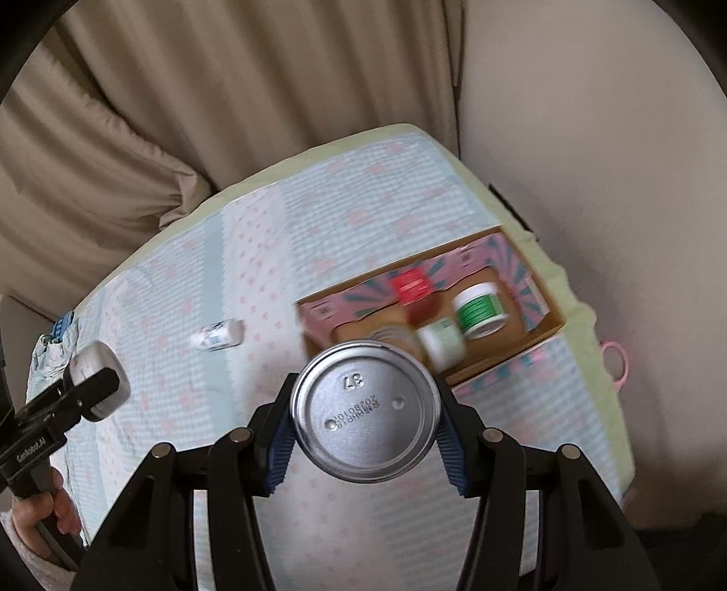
1. What is the distance between the green-labelled white jar near (x=481, y=311) and the spot at (x=206, y=177), measured point to point (centimetres)? Leave out the unit.
87.5
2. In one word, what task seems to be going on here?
Packing
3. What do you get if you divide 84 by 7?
Dividing 84 by 7 gives 12.
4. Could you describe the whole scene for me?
A black gripper holds a round metal-ended container above a bed with a pale patterned cover. An open box on the bed holds a few small containers, and another small container lies on the cover nearby. Beige curtains hang behind the bed, and a second gripper held by a hand appears at the left with a white container.
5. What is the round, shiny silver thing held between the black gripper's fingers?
It is a can or jar seen from its metal end, with printed markings on it.
